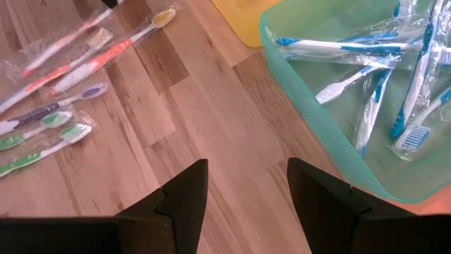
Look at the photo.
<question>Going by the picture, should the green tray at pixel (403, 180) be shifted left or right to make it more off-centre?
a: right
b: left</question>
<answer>a</answer>
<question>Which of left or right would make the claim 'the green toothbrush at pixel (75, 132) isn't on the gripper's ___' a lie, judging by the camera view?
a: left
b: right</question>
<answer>a</answer>
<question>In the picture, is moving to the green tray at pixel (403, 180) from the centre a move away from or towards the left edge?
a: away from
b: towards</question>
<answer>a</answer>
